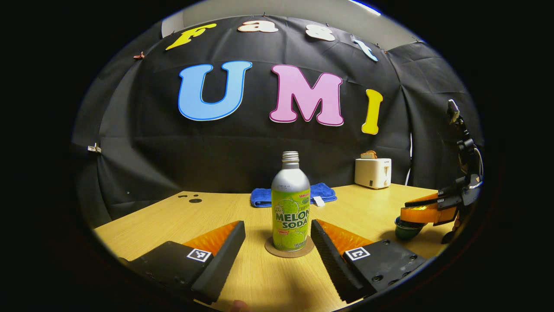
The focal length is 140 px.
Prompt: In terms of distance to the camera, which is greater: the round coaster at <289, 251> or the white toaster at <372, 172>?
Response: The farther one is the white toaster.

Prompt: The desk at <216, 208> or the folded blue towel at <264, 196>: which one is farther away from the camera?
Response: Farther: the folded blue towel

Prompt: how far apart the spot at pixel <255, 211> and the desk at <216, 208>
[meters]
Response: Straight line: 0.137 m.

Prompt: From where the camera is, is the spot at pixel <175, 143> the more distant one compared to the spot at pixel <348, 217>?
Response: Yes.

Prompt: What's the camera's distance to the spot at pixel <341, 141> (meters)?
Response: Somewhere near 0.625 m.

